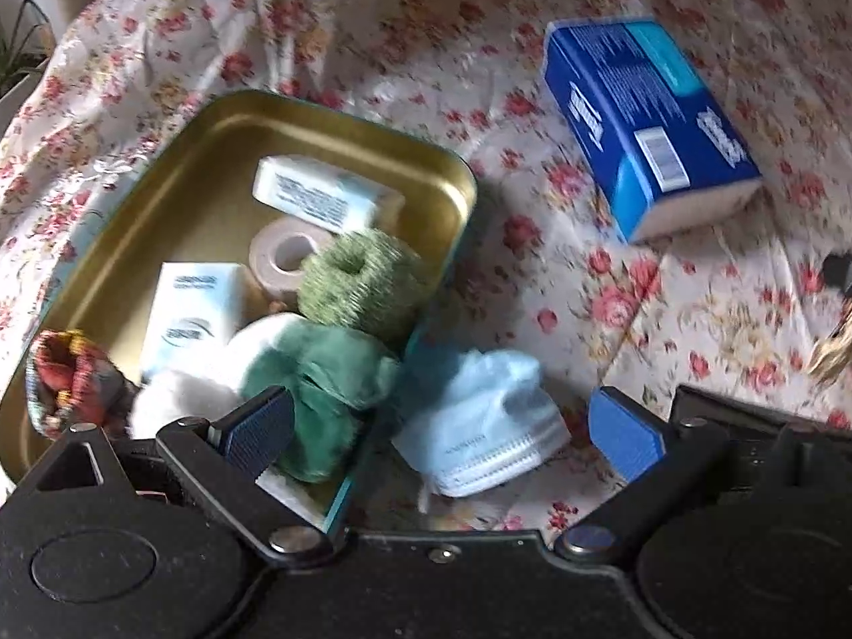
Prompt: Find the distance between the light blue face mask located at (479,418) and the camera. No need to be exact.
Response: 8 in.

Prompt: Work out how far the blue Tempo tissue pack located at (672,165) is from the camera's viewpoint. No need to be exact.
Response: 10 in.

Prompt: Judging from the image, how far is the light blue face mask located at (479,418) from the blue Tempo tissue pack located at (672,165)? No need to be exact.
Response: 7 in.

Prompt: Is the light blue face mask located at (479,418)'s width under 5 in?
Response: Yes.

